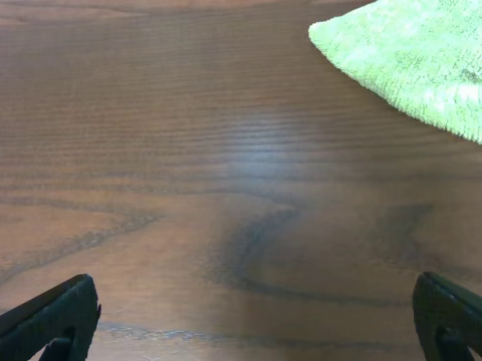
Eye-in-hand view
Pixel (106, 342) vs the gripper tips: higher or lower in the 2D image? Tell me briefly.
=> In the 2D image, pixel (106, 342) appears lower than the gripper tips.
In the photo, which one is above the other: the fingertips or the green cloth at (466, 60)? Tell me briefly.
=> The green cloth at (466, 60) appears above the fingertips in the photo.
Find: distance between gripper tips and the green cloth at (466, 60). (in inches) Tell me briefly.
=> Close to 8.5 inches.
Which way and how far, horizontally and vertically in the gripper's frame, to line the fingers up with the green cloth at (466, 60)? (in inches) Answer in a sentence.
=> The gripper should go 5.5 inches right and 2.1 inches up.
